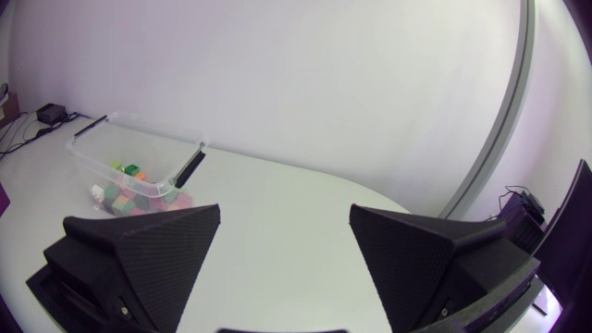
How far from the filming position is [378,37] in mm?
488

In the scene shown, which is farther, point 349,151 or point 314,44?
point 349,151

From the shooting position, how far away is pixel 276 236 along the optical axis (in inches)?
17.29

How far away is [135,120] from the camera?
39.0 centimetres

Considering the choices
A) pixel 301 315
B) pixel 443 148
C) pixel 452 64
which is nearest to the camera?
pixel 301 315

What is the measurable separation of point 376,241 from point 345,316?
353mm

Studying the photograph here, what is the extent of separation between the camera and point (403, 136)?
639mm

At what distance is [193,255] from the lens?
0.071m

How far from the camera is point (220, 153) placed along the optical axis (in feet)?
2.171

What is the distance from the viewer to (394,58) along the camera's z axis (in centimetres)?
51.5

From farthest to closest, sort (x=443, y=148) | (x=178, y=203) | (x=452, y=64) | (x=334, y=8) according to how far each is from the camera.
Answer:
(x=443, y=148)
(x=452, y=64)
(x=334, y=8)
(x=178, y=203)

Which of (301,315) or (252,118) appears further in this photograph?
(252,118)

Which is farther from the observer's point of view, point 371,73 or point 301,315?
point 371,73

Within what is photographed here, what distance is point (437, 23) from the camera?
1.419 ft

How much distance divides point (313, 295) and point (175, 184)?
0.310m

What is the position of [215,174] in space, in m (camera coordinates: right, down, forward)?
(-0.201, 0.052, 0.567)

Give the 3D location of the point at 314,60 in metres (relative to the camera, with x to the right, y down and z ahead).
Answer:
(0.075, -0.264, 0.538)

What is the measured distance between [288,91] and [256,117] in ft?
0.412

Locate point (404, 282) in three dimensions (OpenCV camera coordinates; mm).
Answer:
(39, 42, 53)

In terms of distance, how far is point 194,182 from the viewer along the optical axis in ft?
1.691

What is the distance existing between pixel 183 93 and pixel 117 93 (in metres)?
0.321

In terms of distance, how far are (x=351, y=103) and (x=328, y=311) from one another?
0.543 meters

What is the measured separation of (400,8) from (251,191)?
2.230 ft
